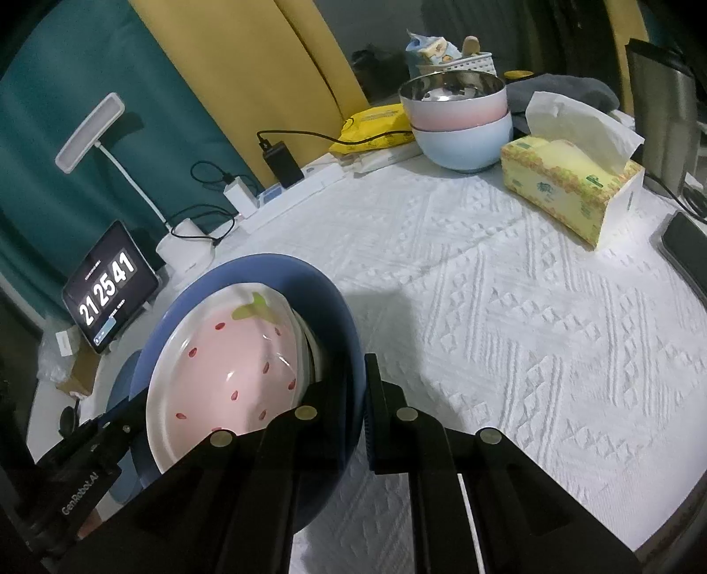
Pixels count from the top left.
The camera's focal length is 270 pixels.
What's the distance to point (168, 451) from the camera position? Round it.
approximately 11 cm
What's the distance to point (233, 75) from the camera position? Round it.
approximately 28 cm
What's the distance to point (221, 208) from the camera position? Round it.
approximately 45 cm
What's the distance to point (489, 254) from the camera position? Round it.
approximately 19 cm
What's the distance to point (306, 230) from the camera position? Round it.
approximately 34 cm
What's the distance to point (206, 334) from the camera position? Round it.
approximately 16 cm
